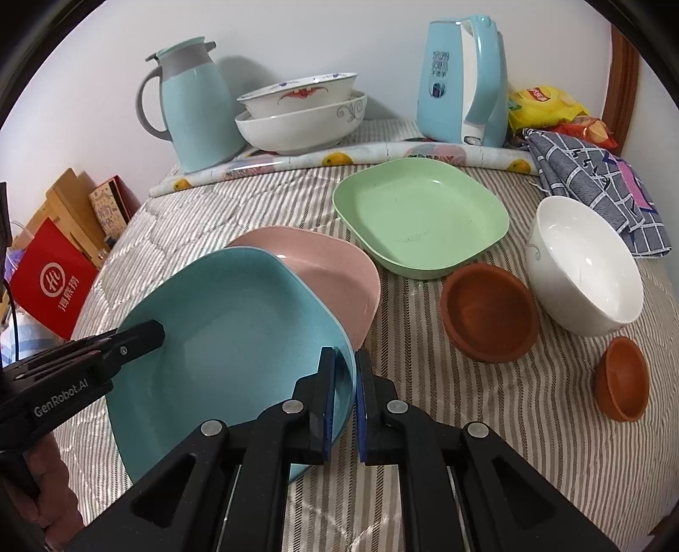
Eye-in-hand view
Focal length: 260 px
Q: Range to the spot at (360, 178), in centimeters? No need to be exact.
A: About 25 centimeters from the camera.
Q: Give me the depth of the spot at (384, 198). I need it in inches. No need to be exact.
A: It's about 10 inches away.
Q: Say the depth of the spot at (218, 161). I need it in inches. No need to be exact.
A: Looks like 14 inches.
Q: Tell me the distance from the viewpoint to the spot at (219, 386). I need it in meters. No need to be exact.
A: Looks like 0.14 meters.
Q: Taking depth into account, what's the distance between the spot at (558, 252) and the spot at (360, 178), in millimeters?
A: Somewhere around 203 millimeters.
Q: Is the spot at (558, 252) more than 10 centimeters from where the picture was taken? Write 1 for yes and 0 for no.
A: 1
